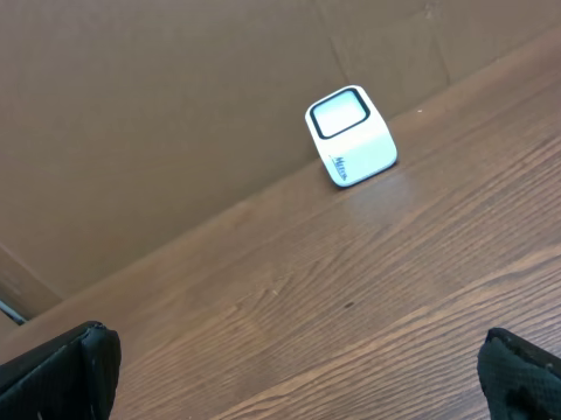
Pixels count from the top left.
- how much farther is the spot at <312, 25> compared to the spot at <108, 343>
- 0.444 m
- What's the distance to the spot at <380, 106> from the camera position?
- 0.604 m
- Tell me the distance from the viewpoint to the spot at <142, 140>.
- 0.607 m
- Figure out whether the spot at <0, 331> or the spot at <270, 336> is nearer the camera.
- the spot at <270, 336>
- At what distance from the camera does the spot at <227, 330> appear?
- 0.387 m
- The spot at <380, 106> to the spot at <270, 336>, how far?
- 0.417 m
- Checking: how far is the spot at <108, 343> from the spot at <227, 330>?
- 0.302 m
